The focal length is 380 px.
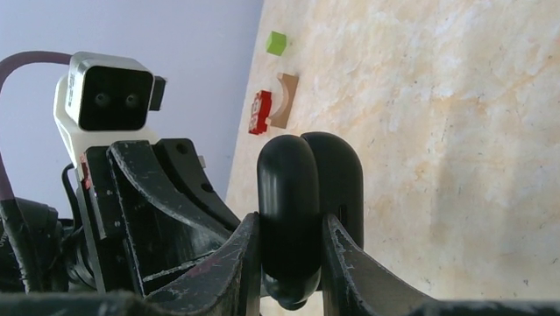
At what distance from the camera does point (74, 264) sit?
0.253 meters

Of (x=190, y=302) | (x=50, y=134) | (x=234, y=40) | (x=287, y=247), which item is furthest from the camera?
(x=234, y=40)

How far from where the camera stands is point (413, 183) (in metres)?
0.271

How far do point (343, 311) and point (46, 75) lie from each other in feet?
2.734

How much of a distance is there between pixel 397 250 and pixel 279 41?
0.447 m

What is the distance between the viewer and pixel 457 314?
0.032 m

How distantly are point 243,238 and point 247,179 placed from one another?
0.571 m

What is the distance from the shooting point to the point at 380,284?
7.9cm

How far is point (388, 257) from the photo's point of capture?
0.917ft

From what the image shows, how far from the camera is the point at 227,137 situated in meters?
0.869

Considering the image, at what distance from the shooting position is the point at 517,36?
0.211 metres

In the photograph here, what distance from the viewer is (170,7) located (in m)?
0.820

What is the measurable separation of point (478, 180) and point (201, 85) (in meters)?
0.713

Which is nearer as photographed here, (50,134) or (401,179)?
(401,179)

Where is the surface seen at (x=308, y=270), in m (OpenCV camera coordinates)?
(0.010, 0.041, 0.136)

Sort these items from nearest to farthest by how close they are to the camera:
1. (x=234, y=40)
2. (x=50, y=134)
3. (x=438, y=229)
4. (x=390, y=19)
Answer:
1. (x=438, y=229)
2. (x=390, y=19)
3. (x=50, y=134)
4. (x=234, y=40)

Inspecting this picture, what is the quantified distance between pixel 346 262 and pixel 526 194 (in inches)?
5.73

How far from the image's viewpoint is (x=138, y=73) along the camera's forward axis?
9.31 inches

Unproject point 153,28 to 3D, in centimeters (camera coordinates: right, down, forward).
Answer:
(-26.1, -26.9, 81.1)

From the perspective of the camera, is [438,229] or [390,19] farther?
[390,19]

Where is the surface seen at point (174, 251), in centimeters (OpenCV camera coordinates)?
(-5.6, 5.0, 20.4)

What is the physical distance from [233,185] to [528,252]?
63.3 cm

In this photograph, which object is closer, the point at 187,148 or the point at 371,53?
the point at 187,148
